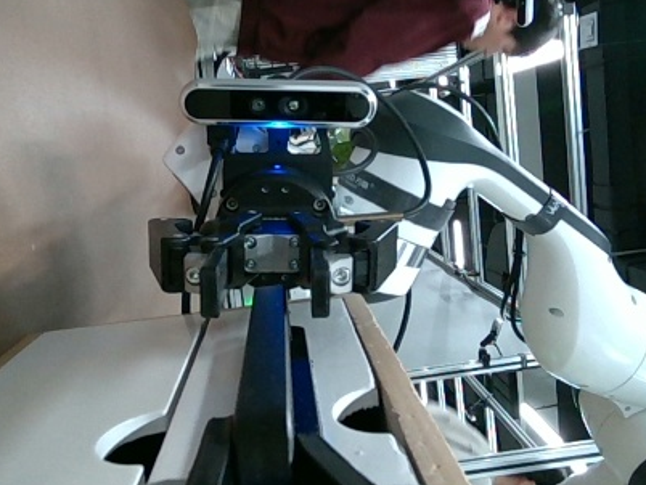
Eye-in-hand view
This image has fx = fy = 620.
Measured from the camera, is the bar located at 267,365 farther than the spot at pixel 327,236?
No
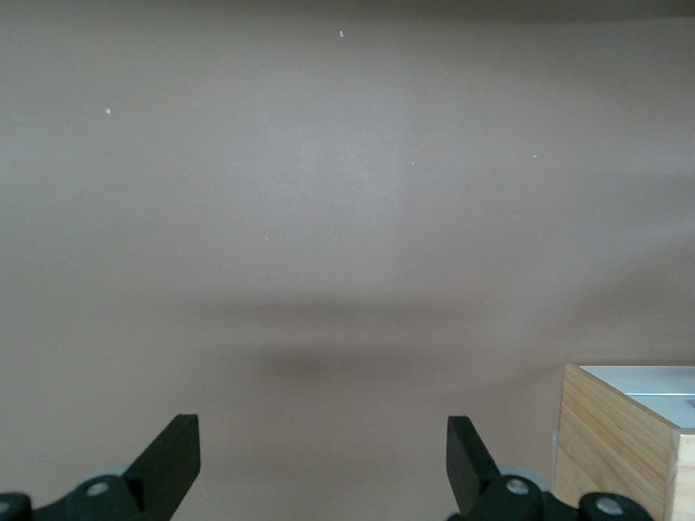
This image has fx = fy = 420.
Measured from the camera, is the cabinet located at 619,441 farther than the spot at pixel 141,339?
No
